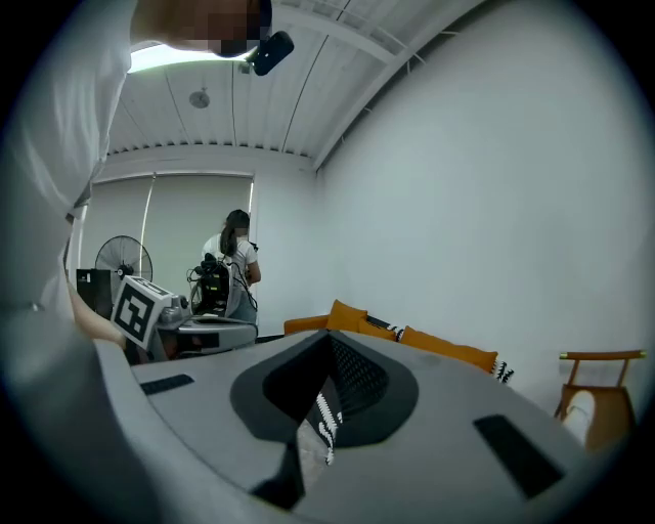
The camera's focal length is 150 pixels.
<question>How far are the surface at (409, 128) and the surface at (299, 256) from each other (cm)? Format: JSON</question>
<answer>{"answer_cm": 204.5}</answer>
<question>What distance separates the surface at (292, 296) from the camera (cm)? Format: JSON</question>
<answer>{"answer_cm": 226.1}</answer>
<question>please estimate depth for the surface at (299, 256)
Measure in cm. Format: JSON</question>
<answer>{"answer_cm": 233.3}</answer>
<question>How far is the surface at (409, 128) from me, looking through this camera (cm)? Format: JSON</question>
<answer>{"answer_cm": 89.9}</answer>
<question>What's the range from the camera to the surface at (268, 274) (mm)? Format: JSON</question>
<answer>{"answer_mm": 2136}</answer>
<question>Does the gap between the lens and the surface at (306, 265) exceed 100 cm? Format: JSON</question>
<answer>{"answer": true}</answer>
